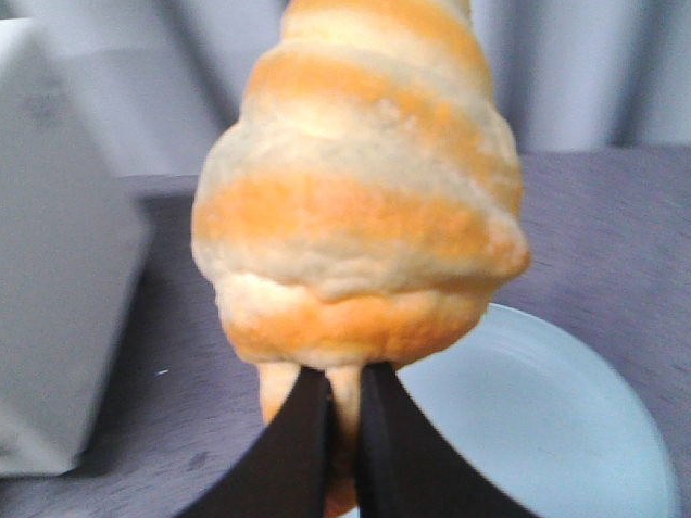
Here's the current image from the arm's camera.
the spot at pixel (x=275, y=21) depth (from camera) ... 45.5 centimetres
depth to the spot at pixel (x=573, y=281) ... 41.2 centimetres
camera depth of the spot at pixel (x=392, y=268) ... 9.8 centimetres
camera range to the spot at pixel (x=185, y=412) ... 36.4 centimetres
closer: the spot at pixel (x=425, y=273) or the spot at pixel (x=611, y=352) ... the spot at pixel (x=425, y=273)
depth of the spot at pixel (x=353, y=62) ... 10.9 centimetres
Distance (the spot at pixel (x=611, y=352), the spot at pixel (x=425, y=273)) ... 31.8 centimetres
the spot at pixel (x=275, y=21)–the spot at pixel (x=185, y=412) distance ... 32.4 centimetres
